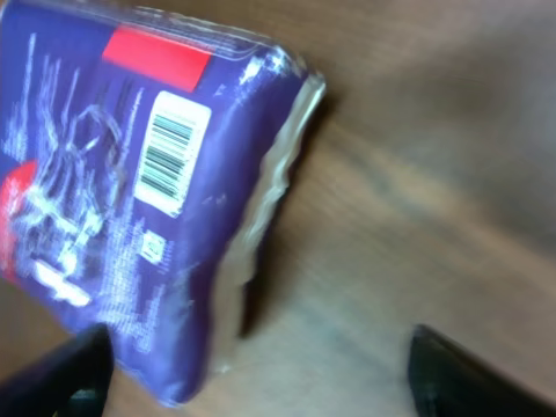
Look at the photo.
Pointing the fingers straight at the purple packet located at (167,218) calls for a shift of 3.0 centimetres left and 1.7 centimetres up.
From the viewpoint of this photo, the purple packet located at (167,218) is 12.2 centimetres away.
